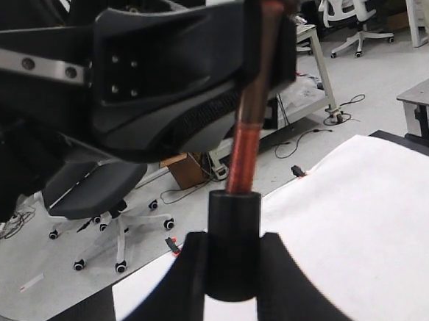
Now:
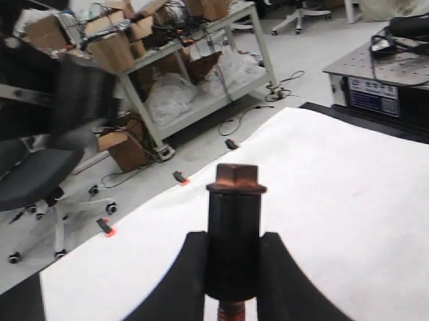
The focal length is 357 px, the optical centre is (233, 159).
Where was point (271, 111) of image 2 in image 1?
[330, 135]
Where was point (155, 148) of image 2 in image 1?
[212, 167]
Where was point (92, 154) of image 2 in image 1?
[153, 170]
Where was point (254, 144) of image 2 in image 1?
[322, 172]
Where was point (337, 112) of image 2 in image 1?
[413, 143]
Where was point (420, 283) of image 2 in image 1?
out of view
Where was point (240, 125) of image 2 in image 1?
[297, 148]
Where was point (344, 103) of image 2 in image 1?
[420, 134]
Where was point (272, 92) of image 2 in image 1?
[331, 116]
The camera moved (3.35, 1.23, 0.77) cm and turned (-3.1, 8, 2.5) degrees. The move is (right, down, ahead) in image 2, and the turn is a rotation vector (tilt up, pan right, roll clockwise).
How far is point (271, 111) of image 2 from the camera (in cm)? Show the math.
Same point in image 1: (330, 135)
Lens distortion: small
Without the rotation = (330, 135) rotated by (3.1, -8, -2.5) degrees = (277, 113)
Parallax in x = 277 − 271 = 6 px, too small to triangulate
Depth by eye ≈ 228.6 cm
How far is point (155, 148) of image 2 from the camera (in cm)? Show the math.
Same point in image 1: (212, 167)
Lens distortion: small
Without the rotation = (212, 167) rotated by (3.1, -8, -2.5) degrees = (161, 150)
Parallax in x = 161 − 155 = 6 px, too small to triangulate
Depth by eye ≈ 226.6 cm
